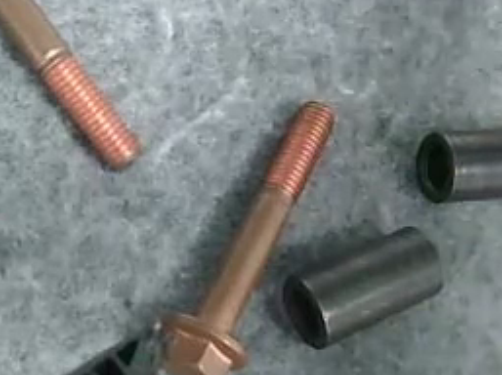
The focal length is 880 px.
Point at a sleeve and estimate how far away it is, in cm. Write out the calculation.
Pixel: (366, 286)
Endpoints: (291, 319), (437, 250)
Apparent size = sqrt((437 - 291)^2 + (319 - 250)^2) = 161 px
Real size ≈ 3.8 cm
Depth = focal length * real size / apparent size = 880 * 3.8 / 161 = 20.8 cm
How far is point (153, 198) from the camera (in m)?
0.202
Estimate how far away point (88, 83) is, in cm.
19.8
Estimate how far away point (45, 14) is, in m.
0.207
